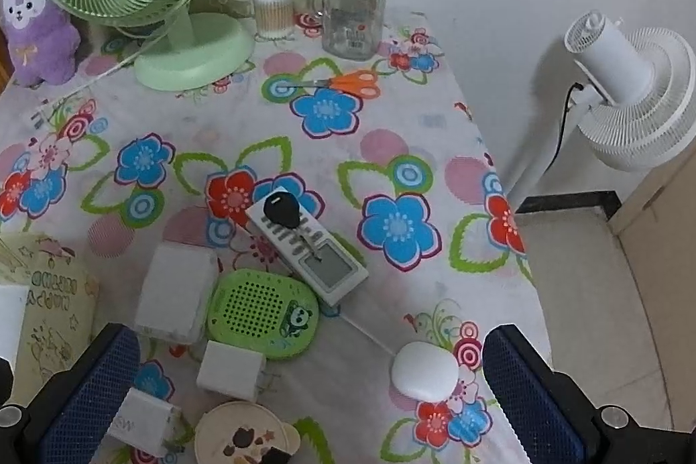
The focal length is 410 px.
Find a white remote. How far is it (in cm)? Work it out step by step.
Pixel: (308, 249)
Endpoints: (287, 263), (323, 227)
Apparent size = sqrt((323 - 287)^2 + (263 - 227)^2) = 51 px
True size ≈ 4.6 cm
Depth = focal length * true size / apparent size = 410 * 4.6 / 51 = 37.0 cm
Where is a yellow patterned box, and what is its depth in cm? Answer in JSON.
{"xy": [62, 294], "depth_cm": 28.7}
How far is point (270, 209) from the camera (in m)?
0.372
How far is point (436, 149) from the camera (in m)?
0.441
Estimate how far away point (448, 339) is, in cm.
32.7
